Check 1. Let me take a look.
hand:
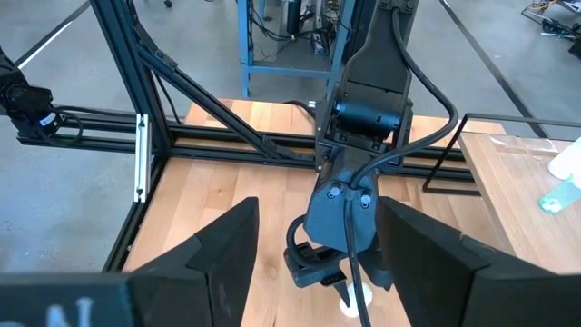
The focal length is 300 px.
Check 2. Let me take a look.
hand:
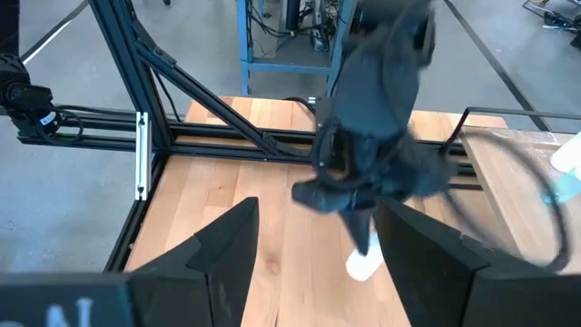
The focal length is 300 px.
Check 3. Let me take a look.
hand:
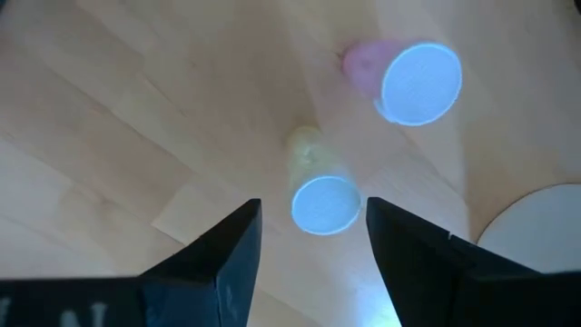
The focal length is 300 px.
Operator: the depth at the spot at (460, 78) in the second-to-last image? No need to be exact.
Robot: about 2.4 m
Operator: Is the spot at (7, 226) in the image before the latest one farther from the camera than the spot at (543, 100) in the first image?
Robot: no
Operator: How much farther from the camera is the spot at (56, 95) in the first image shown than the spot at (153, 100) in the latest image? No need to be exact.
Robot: 1.8 m
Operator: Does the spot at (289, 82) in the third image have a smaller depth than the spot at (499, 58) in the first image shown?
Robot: yes
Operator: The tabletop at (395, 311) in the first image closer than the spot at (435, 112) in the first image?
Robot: yes
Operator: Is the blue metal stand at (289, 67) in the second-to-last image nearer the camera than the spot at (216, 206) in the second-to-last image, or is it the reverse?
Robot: the spot at (216, 206) in the second-to-last image
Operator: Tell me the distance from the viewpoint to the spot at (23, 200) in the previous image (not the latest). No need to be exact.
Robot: about 1.4 m
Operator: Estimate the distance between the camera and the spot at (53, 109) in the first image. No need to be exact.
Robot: about 0.6 m
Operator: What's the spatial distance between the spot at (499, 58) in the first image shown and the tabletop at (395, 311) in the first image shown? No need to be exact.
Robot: about 3.1 m
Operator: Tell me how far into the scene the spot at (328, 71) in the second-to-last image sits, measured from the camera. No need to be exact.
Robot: about 1.9 m
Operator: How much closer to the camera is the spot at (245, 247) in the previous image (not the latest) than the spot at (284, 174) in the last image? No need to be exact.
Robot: 0.1 m
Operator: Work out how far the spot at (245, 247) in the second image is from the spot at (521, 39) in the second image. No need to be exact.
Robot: about 3.8 m
